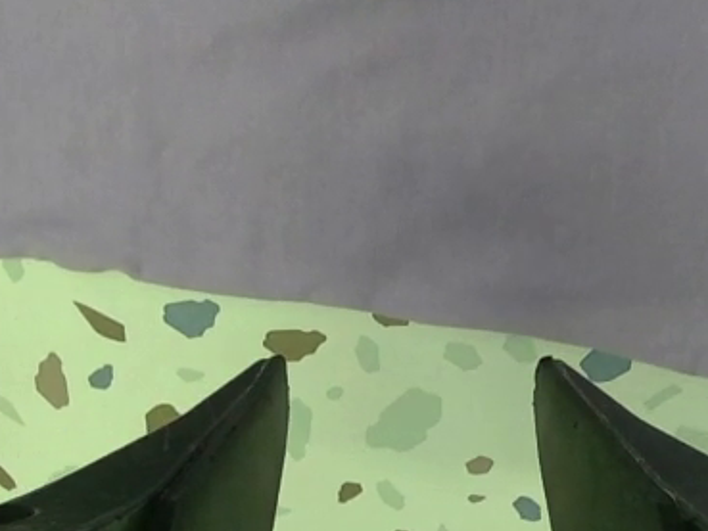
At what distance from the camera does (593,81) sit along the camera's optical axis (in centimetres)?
17.4

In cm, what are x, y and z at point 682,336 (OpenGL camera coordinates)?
(8.6, -1.9, -19.1)

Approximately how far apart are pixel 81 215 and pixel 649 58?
6.31 inches

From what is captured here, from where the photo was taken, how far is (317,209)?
205 mm

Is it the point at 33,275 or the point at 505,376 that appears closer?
the point at 505,376

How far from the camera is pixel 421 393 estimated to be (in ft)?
0.72

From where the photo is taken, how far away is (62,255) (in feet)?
0.76

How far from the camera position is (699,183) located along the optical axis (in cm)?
17.6

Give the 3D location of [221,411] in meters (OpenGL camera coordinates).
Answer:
(-0.019, -0.022, -0.112)

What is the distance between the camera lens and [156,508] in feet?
0.26

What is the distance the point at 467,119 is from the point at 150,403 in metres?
0.14

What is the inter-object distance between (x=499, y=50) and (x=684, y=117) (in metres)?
0.05

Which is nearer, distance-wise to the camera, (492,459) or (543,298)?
(543,298)

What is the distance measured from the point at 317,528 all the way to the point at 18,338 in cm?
11.4

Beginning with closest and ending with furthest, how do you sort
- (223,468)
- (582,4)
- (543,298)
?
1. (223,468)
2. (582,4)
3. (543,298)

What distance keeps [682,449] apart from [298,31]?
0.451ft

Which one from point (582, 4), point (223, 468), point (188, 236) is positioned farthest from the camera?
point (188, 236)

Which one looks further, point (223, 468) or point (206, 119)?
point (206, 119)

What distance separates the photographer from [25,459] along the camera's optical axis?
0.885 ft

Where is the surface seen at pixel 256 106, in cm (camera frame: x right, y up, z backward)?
(-2.5, 4.1, -19.9)

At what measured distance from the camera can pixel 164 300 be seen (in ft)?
0.75

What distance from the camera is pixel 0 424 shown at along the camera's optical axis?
267 millimetres

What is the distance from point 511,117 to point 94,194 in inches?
4.70
